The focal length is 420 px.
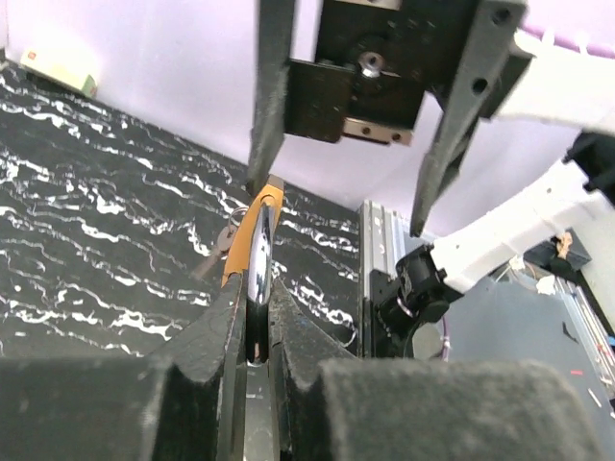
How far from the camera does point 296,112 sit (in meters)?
0.275

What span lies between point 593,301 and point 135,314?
2.816 meters

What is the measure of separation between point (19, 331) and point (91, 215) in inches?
7.56

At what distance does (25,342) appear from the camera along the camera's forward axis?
0.409m

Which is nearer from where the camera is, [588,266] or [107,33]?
[107,33]

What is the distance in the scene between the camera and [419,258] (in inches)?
23.34

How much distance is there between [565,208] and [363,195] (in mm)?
428

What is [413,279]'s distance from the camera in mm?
592

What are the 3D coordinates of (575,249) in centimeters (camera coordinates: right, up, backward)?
(161.2, -11.4, -267.7)

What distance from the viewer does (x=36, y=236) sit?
0.495 m

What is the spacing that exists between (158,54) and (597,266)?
2857 mm

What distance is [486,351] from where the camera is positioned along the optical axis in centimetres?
74.1

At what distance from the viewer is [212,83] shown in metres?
0.722

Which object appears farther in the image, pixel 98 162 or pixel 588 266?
pixel 588 266

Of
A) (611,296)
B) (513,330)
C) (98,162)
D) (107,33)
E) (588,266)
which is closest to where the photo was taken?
(98,162)

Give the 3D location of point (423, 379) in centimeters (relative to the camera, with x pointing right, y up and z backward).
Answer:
(1.0, -1.2, -3.6)

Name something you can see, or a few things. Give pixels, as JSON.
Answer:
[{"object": "grey key", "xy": [220, 249]}, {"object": "silver shackle", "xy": [257, 287]}]

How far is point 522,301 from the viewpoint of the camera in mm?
899
